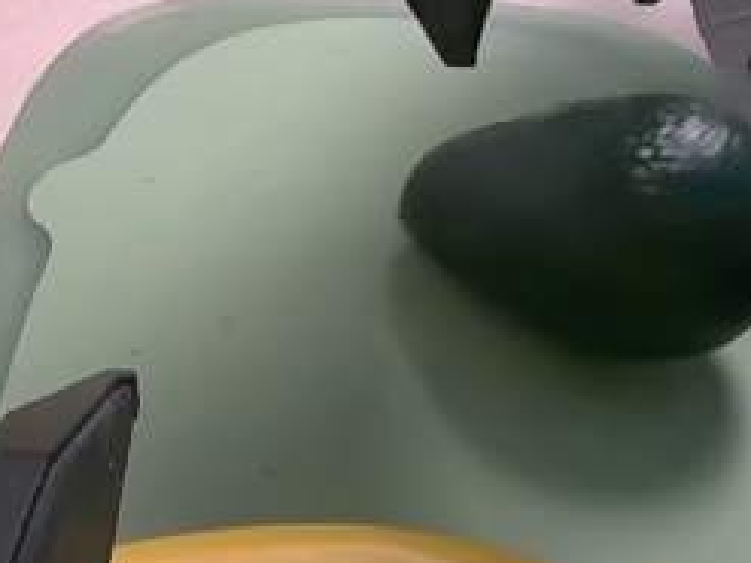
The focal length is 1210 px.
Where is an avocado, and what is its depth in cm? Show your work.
Location: (627, 226)
Edges: (602, 101), (602, 354)
Size in the image = 354 - 101 = 253 px
True size ≈ 5.8 cm
Depth = focal length · true size / size in the image = 1210 · 5.8 / 253 = 27.7 cm
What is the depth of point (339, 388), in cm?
28.0
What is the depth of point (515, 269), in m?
0.28
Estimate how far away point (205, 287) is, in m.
0.30
